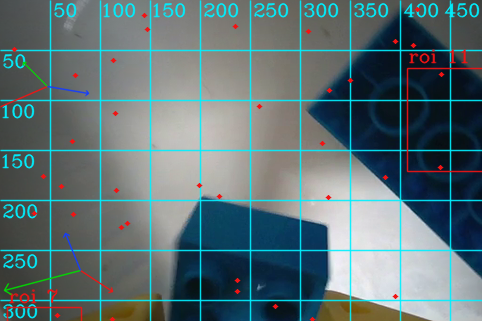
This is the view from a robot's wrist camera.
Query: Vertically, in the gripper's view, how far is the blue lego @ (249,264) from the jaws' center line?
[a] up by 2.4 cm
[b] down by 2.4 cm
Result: a
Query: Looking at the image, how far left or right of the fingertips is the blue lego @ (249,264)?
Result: right by 0.2 cm
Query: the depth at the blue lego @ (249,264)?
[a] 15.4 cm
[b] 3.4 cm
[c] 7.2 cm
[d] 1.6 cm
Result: c
